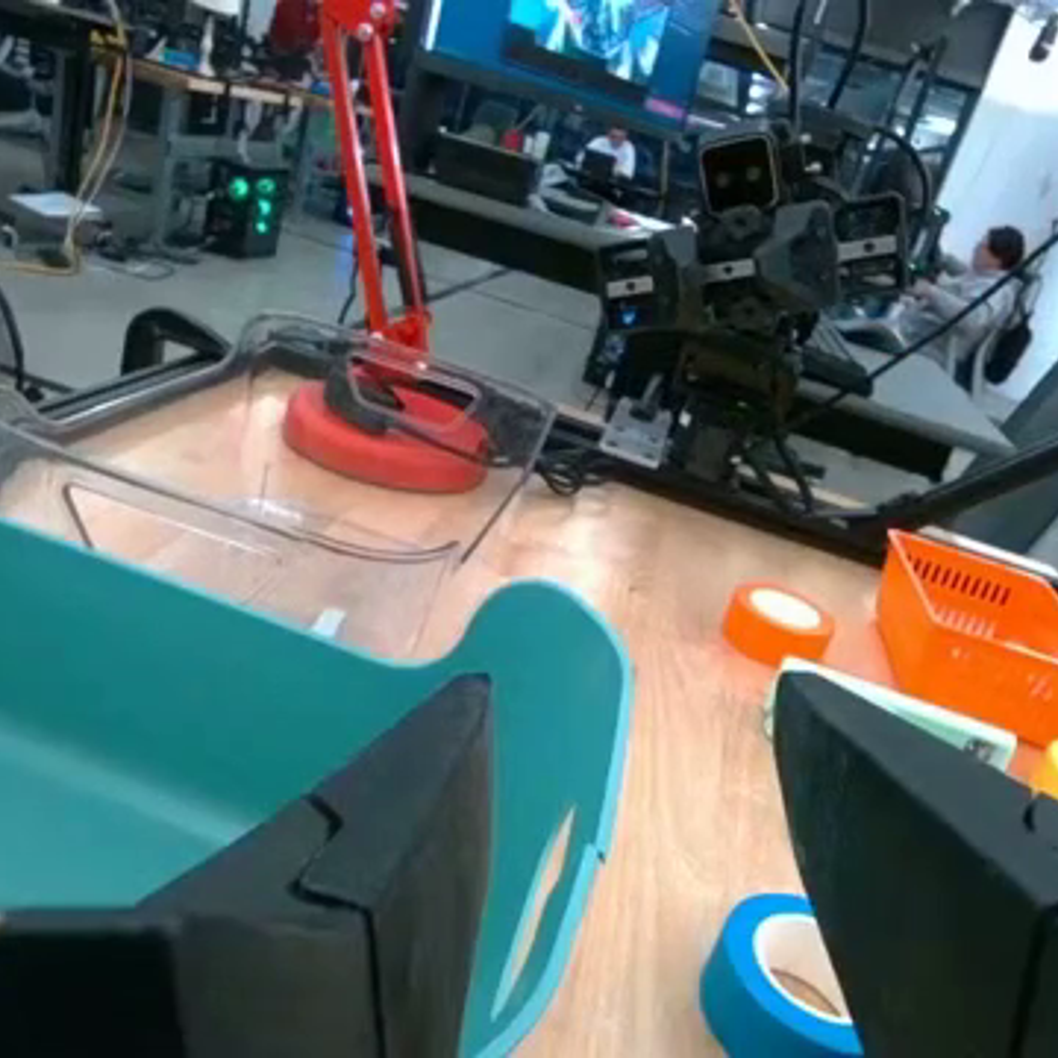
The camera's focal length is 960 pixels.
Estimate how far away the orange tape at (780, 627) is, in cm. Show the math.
Real span ≈ 5.8 cm
Edges: (728, 603), (823, 651)
Span in pixels = √((823 - 728)² + (651 - 603)²) = 106 px
Depth = focal length × real span / span in pixels = 960 × 5.8 / 106 = 52.5 cm
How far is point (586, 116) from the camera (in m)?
1.256
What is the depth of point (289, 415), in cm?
62.7
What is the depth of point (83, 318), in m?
3.411
